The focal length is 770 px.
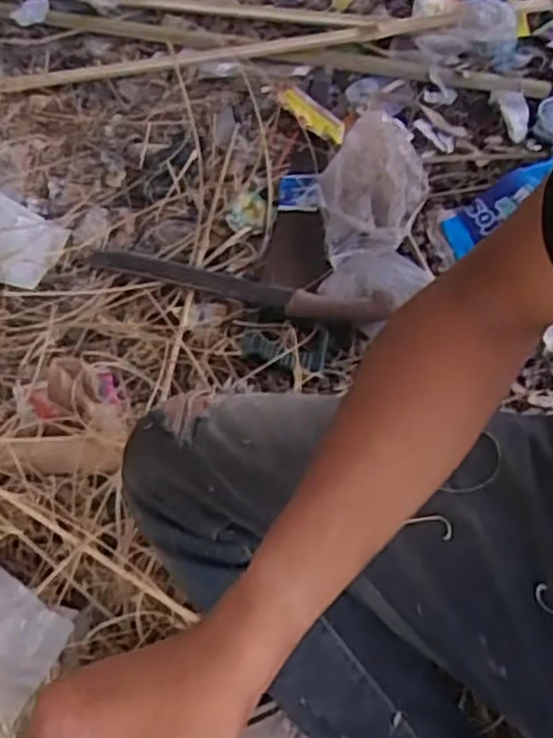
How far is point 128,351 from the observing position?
2.935ft

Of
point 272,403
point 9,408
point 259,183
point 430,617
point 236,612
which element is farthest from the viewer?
point 259,183

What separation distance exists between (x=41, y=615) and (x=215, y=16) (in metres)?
0.938

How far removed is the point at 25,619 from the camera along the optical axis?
0.640 m

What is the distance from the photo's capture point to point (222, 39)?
115.2 centimetres

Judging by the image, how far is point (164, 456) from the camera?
0.601m

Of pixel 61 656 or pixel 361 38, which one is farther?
pixel 361 38

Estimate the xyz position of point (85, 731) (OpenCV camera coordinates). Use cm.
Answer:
(-8.3, 15.6, 33.8)

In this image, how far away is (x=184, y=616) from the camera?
2.228ft

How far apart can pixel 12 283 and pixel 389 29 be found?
0.652 metres

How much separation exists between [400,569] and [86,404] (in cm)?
40.1

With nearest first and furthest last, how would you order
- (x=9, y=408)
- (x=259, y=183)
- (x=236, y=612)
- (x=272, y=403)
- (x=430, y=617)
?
1. (x=236, y=612)
2. (x=430, y=617)
3. (x=272, y=403)
4. (x=9, y=408)
5. (x=259, y=183)

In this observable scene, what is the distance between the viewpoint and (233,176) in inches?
40.17

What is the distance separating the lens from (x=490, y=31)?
3.531ft

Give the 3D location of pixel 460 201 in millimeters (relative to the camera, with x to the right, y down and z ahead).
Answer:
(234, -215, 975)

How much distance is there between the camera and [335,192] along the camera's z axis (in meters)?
0.953

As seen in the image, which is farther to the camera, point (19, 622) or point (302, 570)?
point (19, 622)

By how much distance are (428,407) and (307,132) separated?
70.0 cm

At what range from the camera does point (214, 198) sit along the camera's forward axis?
1.015m

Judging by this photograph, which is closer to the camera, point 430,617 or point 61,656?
point 430,617

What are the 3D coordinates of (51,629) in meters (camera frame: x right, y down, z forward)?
(-0.186, 0.214, 0.641)

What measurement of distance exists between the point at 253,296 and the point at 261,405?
12.90 inches

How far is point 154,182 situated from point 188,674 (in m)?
0.784
